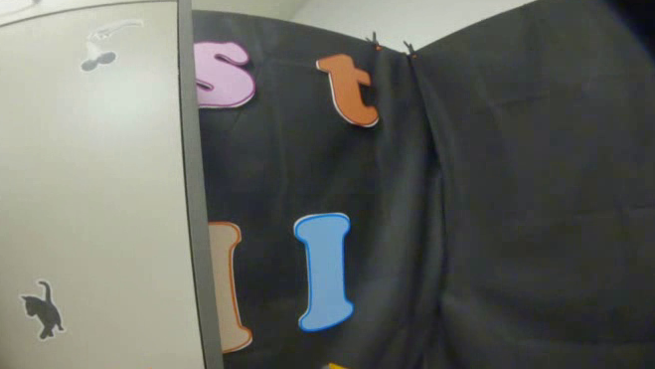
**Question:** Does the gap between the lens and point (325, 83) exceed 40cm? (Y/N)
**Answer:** Y

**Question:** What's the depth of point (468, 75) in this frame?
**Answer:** about 90.0cm

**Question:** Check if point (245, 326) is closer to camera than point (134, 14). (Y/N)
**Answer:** N

